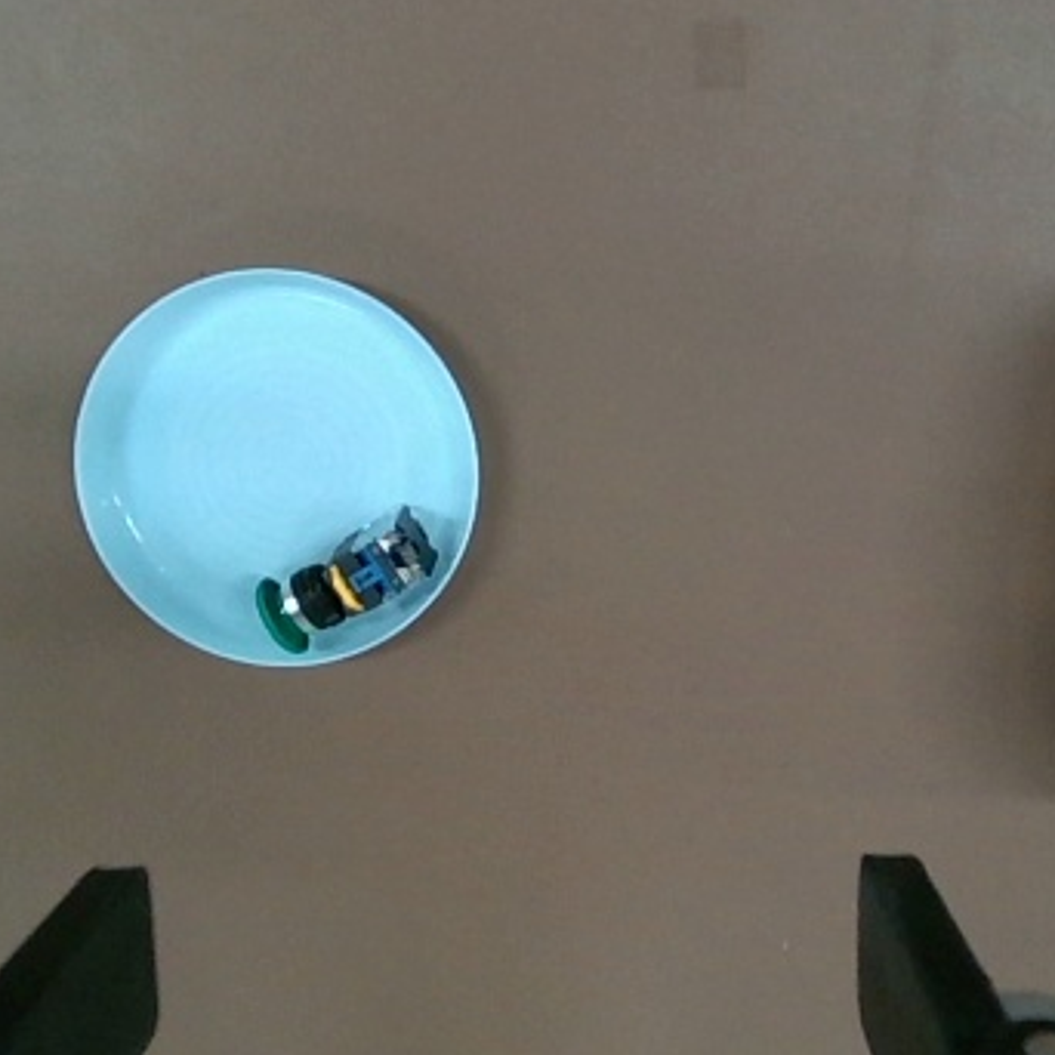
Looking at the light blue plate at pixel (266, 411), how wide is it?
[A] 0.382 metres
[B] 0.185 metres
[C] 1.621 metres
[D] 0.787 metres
[B]
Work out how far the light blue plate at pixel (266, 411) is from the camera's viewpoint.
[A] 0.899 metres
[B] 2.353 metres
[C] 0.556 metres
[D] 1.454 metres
[C]
